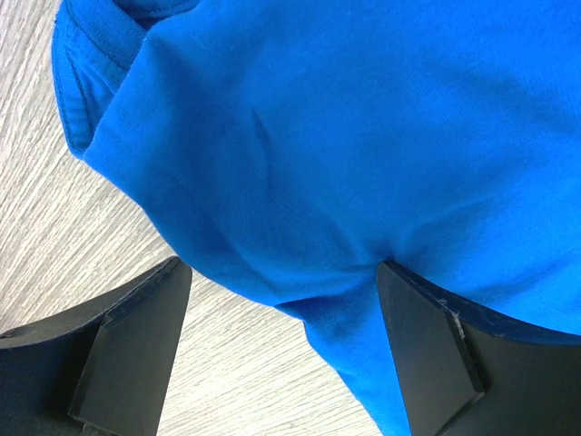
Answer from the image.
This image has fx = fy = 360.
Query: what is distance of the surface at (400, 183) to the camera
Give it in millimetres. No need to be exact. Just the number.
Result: 127
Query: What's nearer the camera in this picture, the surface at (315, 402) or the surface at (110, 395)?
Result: surface at (110, 395)
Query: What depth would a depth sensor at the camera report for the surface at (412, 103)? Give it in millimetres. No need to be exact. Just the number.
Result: 117
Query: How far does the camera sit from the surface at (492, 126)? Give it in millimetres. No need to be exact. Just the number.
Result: 116
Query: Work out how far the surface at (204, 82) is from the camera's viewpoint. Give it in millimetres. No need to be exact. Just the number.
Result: 123
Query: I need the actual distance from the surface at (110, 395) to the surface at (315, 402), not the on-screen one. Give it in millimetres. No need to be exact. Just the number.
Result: 170
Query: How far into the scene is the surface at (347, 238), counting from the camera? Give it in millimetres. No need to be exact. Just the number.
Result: 137
